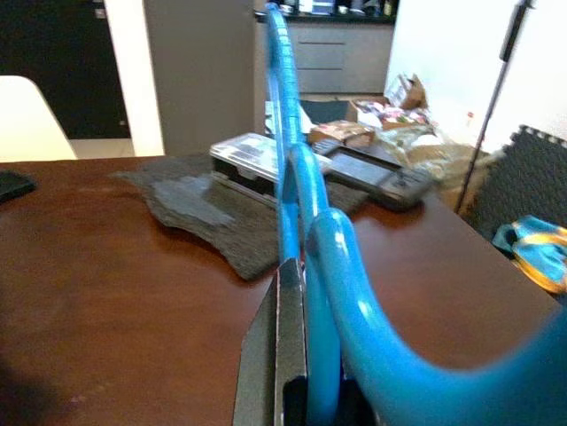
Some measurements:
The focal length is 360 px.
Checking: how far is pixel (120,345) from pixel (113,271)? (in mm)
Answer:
roughly 96 millimeters
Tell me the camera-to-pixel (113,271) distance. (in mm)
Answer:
roughly 365 millimeters
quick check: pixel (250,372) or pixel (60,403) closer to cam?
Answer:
pixel (250,372)
